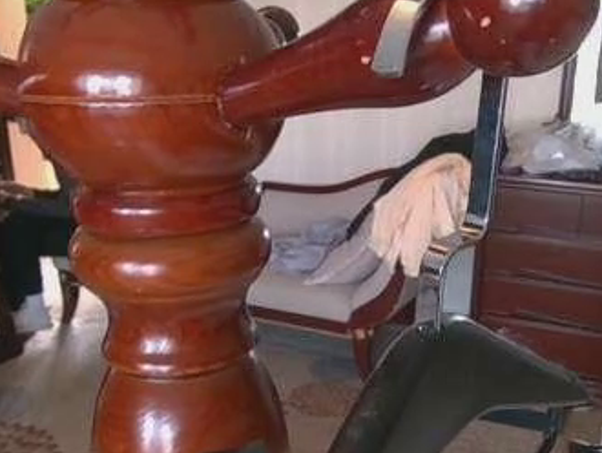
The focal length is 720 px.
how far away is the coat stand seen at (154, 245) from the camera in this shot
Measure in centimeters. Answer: 25.5 centimeters
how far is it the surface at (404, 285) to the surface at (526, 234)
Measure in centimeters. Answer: 52.9 centimeters
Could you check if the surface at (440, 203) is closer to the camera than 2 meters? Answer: No
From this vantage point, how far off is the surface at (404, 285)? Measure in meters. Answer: 2.735 meters
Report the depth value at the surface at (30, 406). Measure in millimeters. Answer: 2808 millimeters
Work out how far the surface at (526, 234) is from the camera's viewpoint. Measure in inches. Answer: 108.8 inches
